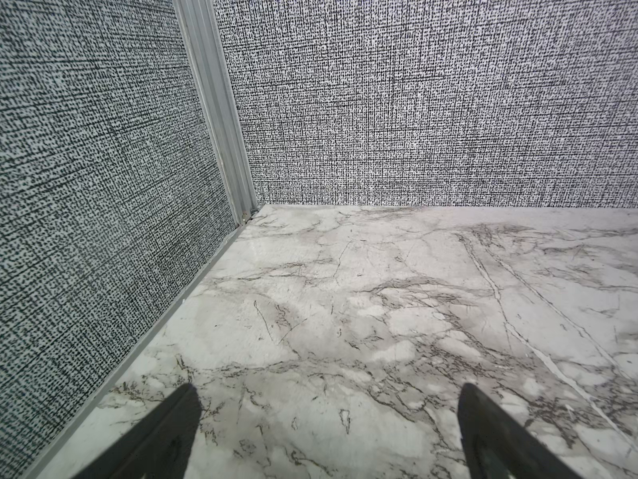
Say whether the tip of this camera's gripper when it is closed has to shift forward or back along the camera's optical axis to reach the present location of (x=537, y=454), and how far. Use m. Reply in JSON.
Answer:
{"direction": "back", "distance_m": 0.031}

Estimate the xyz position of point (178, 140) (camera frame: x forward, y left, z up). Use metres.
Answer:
(0.406, 0.209, 0.137)

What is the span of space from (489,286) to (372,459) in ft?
0.687

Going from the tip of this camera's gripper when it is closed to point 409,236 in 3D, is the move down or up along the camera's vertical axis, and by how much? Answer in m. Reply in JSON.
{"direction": "up", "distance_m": 0.057}

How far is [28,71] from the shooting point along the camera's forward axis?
240 mm

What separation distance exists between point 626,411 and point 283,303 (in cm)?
28.5

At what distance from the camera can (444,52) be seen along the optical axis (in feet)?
1.264

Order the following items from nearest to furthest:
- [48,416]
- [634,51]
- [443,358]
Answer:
[443,358] < [48,416] < [634,51]

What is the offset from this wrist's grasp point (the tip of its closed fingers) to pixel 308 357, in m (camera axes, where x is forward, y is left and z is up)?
(0.148, 0.010, -0.047)

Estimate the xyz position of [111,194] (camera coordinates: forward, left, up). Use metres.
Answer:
(0.310, 0.236, 0.047)

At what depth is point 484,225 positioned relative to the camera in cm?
38.5

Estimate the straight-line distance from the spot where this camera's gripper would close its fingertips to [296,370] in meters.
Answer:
0.150

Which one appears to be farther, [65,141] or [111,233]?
[111,233]

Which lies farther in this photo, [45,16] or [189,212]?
[189,212]

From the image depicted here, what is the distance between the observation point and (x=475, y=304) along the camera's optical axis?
0.885 feet

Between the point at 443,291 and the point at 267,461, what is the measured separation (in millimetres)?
222

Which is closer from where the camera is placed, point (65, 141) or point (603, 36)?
point (65, 141)

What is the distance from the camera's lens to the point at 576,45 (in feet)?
1.152

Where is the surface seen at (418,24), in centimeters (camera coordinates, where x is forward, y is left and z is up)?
(37.6, -13.9, 28.0)

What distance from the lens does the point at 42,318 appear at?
0.814 feet

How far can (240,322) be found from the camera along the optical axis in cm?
28.2

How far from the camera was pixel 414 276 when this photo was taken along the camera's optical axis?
12.32 inches

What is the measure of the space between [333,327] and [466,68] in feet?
1.283

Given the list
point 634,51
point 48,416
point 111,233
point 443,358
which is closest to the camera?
point 443,358

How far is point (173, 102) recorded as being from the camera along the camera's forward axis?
1.293 feet

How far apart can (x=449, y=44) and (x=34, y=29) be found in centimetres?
46.3

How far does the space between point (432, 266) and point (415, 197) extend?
0.646ft
